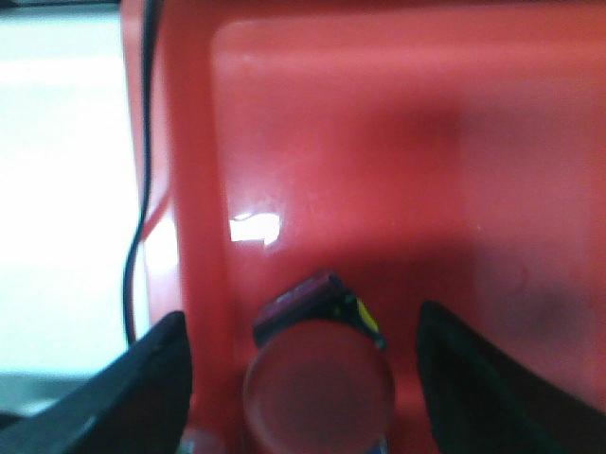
How far does the camera sit from the spot at pixel [383, 364], in m? Roughly is fine. Just the number.
Answer: 0.12
How far back from the lens is the spot at pixel [159, 250], in m? Roughly is fine. Just the number.
Answer: 0.16
Based on this photo, what's the distance between the spot at pixel [159, 250] and the spot at pixel [286, 316], in m? Roughly is fine. Just the number.
Answer: 0.05
Please report the distance between the lens and the spot at pixel [157, 328]. Give it in m. Roughly is fine. Just the number.
Answer: 0.10
Compute the depth of the spot at pixel [24, 156] in camera coordinates. Give it in m. Roughly is fine. Just the number.
Answer: 0.19
